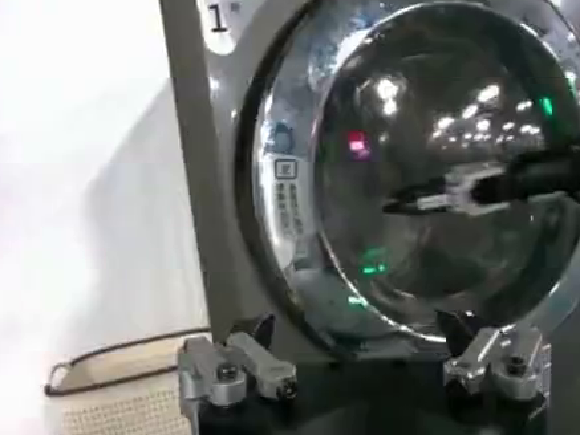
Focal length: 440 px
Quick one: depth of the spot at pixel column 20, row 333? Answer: 1193 mm, roughly.
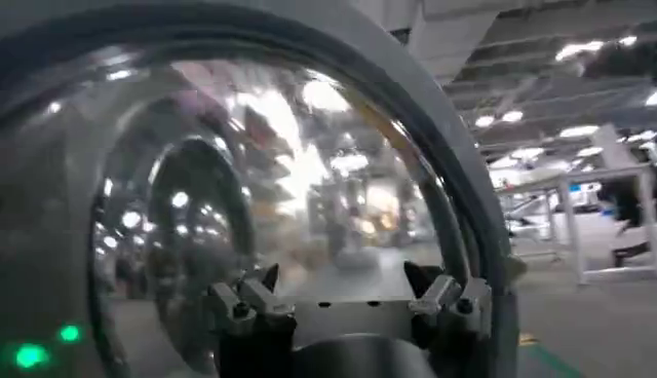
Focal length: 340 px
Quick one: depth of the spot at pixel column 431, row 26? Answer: 5569 mm, roughly.
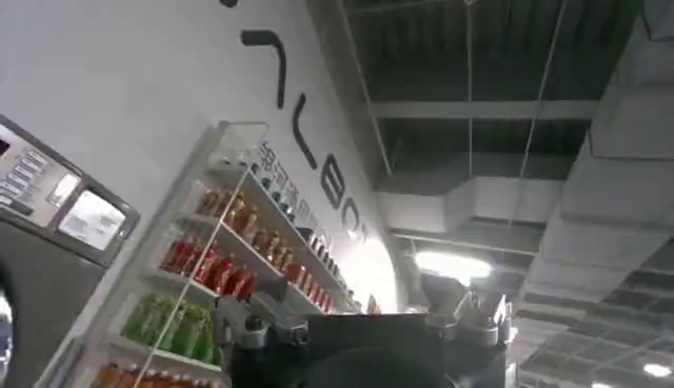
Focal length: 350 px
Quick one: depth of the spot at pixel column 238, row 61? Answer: 2384 mm, roughly.
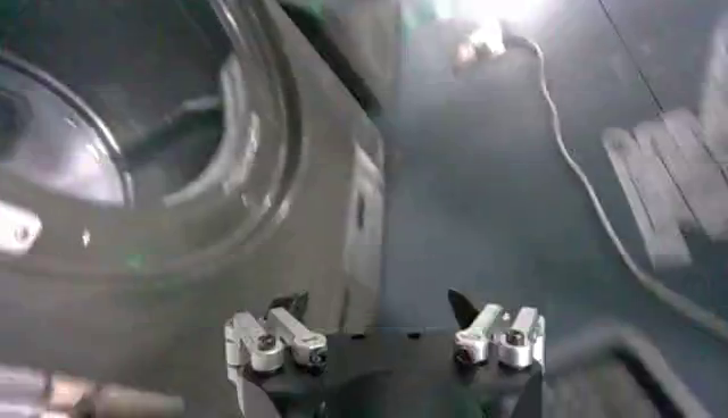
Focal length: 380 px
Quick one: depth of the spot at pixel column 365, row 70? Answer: 856 mm, roughly.
